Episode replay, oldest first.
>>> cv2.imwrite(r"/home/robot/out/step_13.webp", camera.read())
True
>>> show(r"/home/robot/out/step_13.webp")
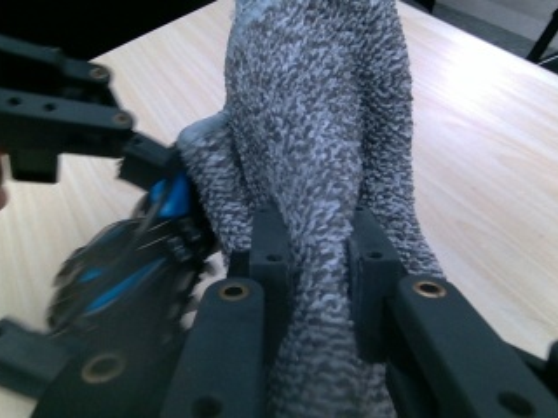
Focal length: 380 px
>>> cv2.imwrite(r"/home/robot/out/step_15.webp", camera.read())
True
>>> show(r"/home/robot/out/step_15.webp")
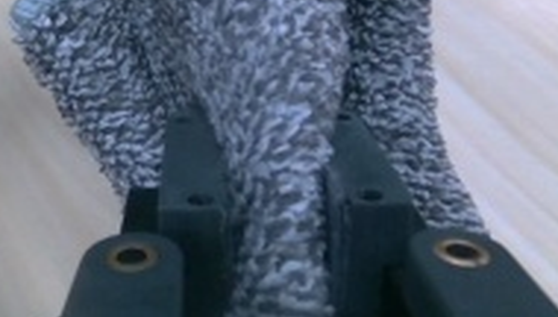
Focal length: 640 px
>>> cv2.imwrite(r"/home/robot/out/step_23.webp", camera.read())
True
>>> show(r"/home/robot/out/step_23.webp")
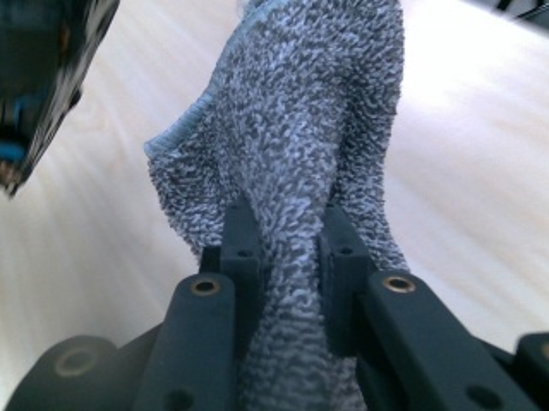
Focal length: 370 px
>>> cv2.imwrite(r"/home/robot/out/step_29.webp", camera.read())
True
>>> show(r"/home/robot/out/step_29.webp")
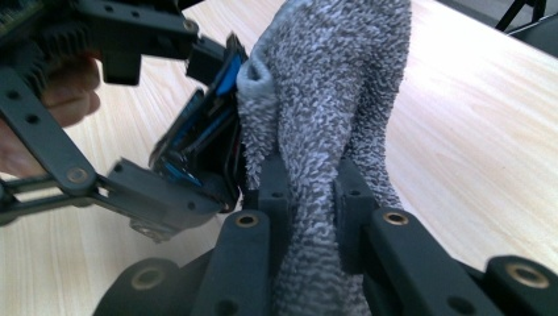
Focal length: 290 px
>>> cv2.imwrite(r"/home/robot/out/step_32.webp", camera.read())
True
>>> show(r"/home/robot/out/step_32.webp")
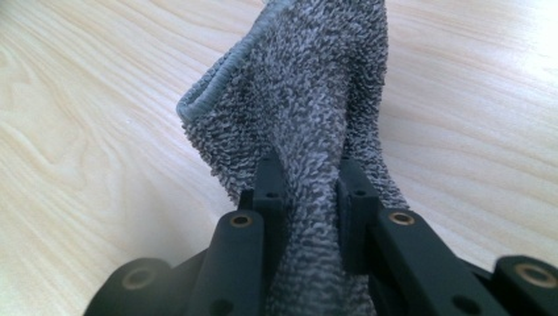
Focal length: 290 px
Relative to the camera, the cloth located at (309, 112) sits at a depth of 9 centimeters.
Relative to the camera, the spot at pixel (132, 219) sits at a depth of 15 centimeters.
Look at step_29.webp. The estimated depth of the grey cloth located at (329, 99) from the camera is 9 centimeters.
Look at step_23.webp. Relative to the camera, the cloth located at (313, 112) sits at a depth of 9 centimeters.
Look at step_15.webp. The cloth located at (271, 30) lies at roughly 9 centimeters from the camera.
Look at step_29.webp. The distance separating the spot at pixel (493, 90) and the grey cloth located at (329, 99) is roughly 28 centimeters.
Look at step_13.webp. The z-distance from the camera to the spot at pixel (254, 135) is 10 centimeters.
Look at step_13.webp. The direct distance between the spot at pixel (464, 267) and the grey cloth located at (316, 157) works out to 20 centimeters.
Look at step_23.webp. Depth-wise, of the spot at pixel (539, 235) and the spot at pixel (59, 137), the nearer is the spot at pixel (539, 235).
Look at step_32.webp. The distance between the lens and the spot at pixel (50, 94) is 21 centimeters.
